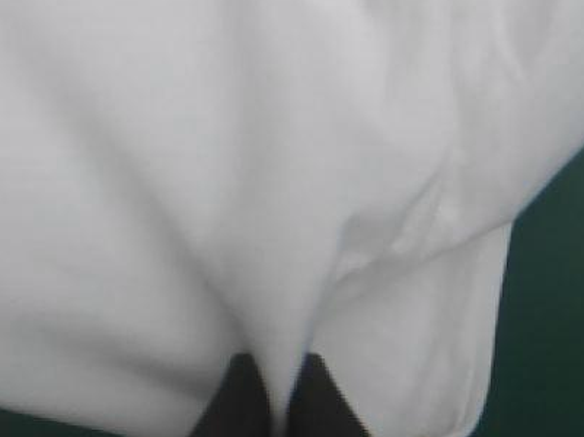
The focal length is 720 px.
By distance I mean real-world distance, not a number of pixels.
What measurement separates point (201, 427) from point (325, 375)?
2.4cm

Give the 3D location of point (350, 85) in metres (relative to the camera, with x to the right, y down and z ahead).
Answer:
(0.012, -0.026, 0.143)

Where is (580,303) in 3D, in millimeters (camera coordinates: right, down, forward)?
(72, 21, 184)

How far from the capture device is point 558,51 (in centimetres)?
14.9

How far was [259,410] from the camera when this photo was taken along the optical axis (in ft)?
0.324

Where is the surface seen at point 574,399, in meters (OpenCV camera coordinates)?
(0.073, 0.047, 0.191)

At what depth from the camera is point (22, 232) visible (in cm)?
14.5

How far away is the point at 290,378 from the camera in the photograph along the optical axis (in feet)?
0.352

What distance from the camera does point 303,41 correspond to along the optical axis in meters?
0.144

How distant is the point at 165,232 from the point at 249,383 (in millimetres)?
48

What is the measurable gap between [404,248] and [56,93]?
0.256 feet

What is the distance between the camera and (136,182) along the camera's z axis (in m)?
0.145

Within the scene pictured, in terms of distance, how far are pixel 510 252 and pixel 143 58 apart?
0.101 meters

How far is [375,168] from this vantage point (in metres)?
0.142

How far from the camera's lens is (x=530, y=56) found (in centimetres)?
14.9

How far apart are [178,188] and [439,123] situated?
54 mm

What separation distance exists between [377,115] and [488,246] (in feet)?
0.148

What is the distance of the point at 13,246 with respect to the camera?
0.474ft
